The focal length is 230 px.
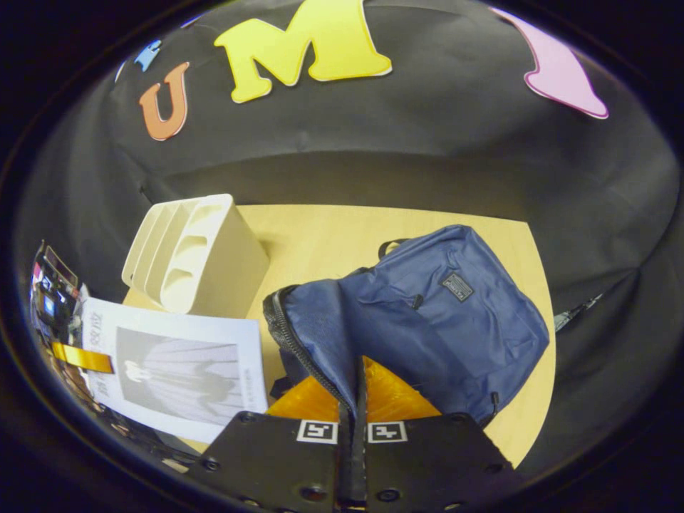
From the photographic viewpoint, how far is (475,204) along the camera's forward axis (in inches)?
15.39

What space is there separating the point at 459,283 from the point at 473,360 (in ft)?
0.413

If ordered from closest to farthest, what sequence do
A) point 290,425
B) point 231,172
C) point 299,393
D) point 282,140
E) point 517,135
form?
point 290,425 < point 299,393 < point 517,135 < point 282,140 < point 231,172

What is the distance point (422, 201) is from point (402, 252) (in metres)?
0.179

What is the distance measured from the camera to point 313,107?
338 mm

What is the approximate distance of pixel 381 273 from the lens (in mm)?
330

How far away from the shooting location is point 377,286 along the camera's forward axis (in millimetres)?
321

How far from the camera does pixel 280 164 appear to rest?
18.26 inches

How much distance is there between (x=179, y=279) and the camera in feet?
1.066

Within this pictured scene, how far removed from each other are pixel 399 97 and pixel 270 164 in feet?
1.057

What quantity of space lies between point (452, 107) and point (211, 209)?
1.460ft

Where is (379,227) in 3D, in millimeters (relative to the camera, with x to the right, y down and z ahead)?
(77, -68, 464)

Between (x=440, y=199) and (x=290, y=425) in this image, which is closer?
(x=290, y=425)

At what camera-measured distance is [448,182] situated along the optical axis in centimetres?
37.4

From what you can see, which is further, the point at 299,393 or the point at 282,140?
the point at 282,140

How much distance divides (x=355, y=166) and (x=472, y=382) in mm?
456

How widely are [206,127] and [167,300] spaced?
464 millimetres

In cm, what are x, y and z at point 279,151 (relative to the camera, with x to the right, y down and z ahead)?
(-13.8, -25.7, 43.5)

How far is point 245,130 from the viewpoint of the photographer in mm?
412

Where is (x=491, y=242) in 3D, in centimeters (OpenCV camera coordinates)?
(29.1, -3.3, 37.8)

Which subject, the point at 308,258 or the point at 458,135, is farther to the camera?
the point at 308,258

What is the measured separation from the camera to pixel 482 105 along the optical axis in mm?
219

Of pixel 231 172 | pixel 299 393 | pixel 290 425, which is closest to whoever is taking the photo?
pixel 290 425
